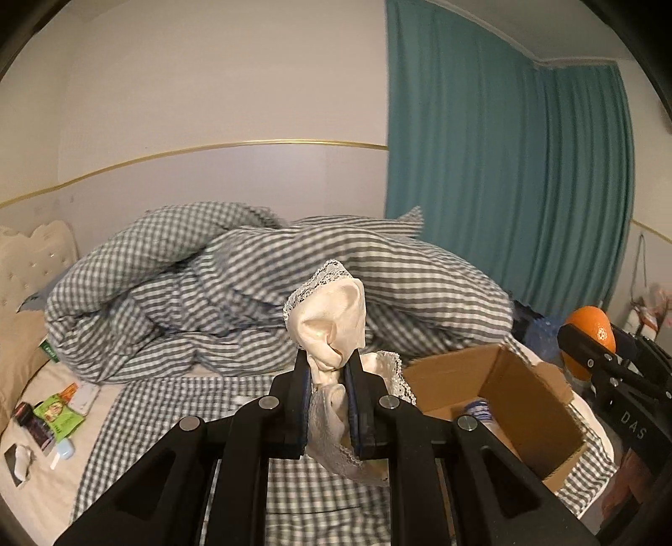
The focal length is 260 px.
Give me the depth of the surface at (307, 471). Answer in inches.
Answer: Measured from the camera, the surface at (307, 471) is 14.0 inches away.
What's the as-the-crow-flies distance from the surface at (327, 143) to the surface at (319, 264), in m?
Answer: The direct distance between the surface at (327, 143) and the surface at (319, 264) works out to 0.993 meters.
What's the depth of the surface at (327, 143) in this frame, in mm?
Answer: The surface at (327, 143) has a depth from the camera of 1182 millimeters.
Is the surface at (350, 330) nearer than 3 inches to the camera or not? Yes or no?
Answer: no
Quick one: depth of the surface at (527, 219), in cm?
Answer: In this image, the depth of the surface at (527, 219) is roughly 167.1 centimeters.
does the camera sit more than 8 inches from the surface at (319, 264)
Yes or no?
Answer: yes
